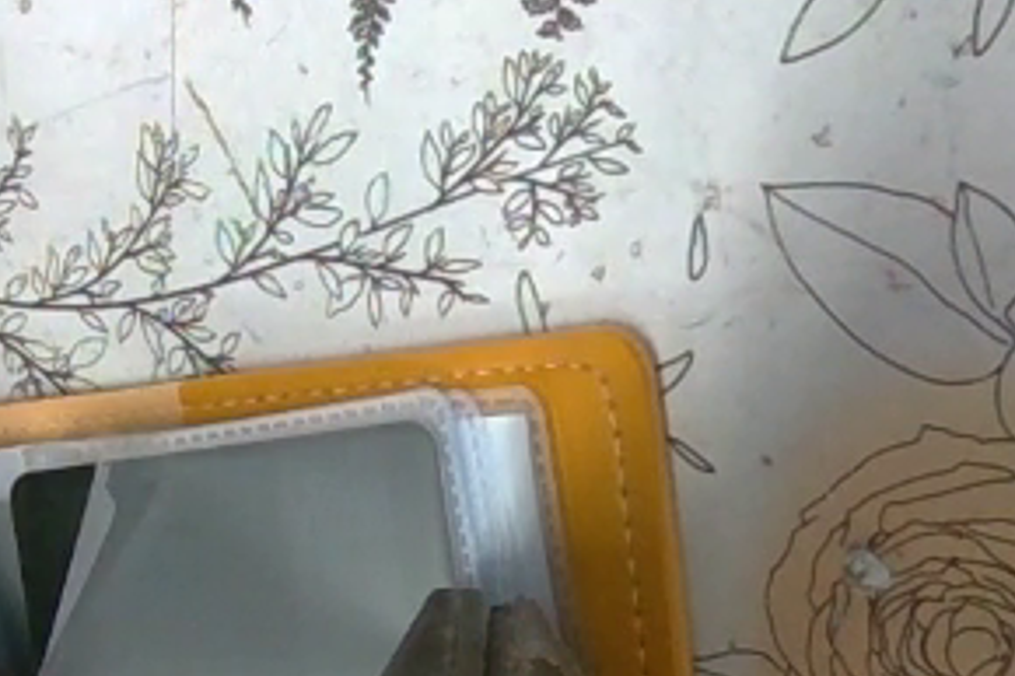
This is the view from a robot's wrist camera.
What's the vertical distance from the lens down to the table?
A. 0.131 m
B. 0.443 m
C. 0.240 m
A
